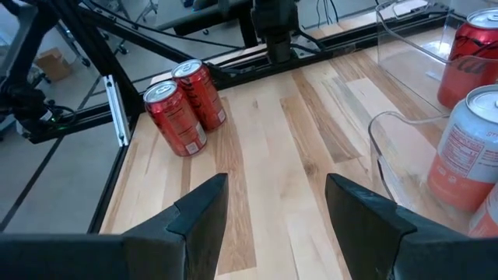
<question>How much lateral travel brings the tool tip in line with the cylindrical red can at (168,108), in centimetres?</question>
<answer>13.6cm left</answer>
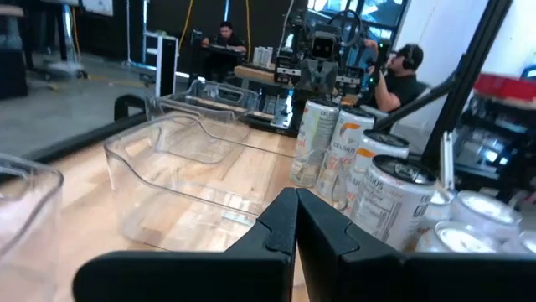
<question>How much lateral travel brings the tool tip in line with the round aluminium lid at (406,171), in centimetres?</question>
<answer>11.7cm right</answer>
